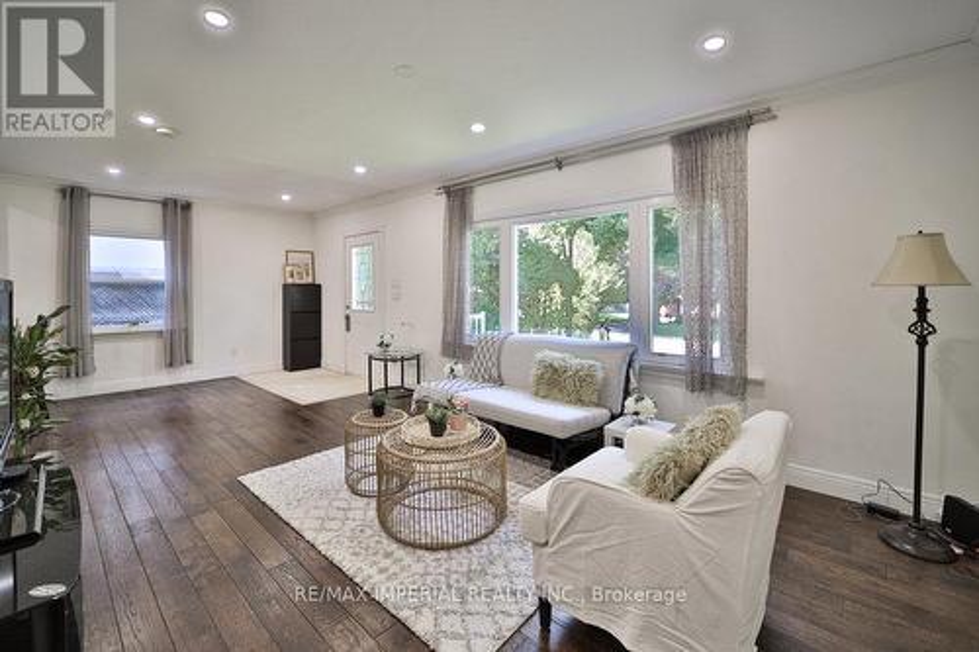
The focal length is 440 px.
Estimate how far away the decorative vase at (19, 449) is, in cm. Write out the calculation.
Opposite edges: (23, 434), (16, 461)
Actual span: about 14.8 cm
Span in the image = sqrt((23 - 16)^2 + (461 - 434)^2) = 28 px
Depth = focal length * actual span / span in the image = 440 * 14.8 / 28 = 232.6 cm
